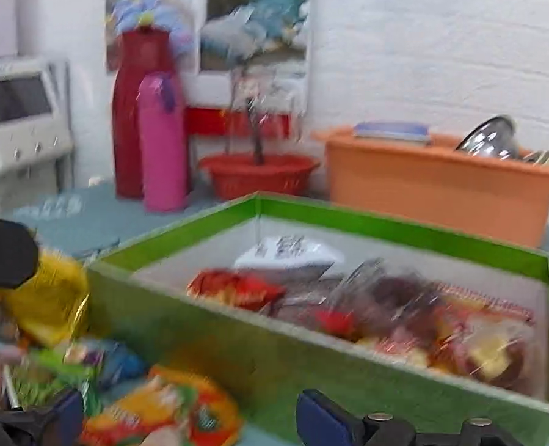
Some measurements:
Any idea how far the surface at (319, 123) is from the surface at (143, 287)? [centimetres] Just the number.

56.7

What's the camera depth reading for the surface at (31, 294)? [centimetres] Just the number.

26.3

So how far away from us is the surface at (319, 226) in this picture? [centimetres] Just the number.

40.9

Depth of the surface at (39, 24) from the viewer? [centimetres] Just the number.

83.0

